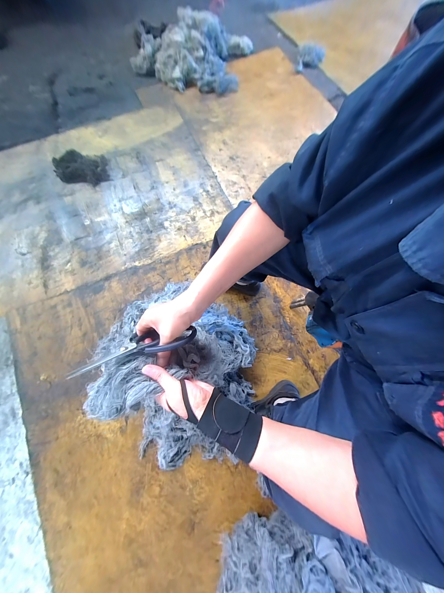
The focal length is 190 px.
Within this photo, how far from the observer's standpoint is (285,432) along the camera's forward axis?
26.8 cm

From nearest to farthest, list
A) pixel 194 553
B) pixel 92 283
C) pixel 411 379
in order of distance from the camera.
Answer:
pixel 411 379, pixel 194 553, pixel 92 283

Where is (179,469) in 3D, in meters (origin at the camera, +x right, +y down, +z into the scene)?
(-0.148, 0.599, 0.670)

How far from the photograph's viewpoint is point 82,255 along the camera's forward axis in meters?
0.89

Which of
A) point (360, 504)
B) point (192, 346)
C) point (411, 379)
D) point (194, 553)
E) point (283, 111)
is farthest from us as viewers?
point (283, 111)

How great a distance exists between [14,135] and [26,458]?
5.399 feet

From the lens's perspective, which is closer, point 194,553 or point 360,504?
point 360,504

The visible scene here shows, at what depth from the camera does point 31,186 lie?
1007 mm

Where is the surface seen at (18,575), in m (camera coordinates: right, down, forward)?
(-0.599, 0.820, 0.568)

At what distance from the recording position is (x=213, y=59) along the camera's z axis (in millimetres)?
1124

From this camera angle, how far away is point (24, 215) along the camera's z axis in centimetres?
95.0

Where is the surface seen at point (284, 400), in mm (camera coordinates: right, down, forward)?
(203, 338, 626)

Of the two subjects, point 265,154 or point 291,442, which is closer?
point 291,442

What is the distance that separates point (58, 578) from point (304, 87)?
2.26m

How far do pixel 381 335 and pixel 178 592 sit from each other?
0.97 meters

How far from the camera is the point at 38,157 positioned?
1060 mm

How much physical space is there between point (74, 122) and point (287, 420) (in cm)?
184.6

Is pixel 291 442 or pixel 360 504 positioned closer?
pixel 360 504

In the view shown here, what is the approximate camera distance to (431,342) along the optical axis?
0.641 ft

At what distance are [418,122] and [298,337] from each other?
717mm

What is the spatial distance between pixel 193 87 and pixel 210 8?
1.669ft

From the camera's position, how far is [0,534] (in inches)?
23.58

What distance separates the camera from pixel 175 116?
112.3 centimetres
